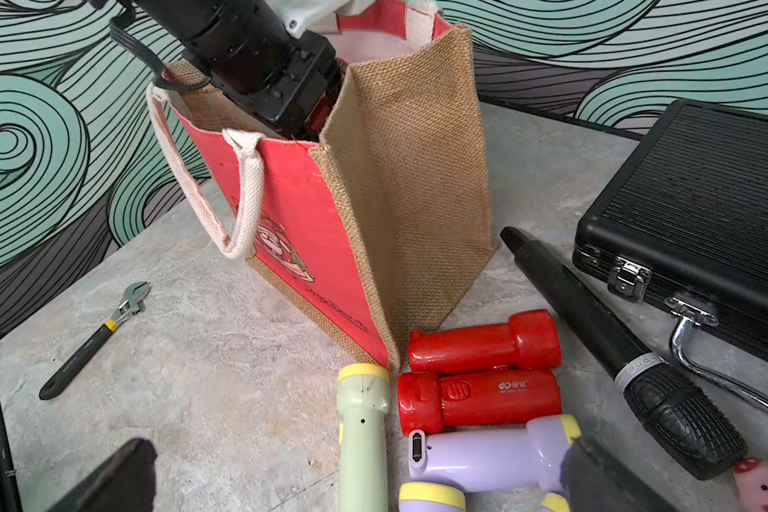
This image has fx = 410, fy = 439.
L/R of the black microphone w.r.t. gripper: Right
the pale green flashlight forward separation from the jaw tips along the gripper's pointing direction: 14.5 cm
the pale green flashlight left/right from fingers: Right 0.9 cm
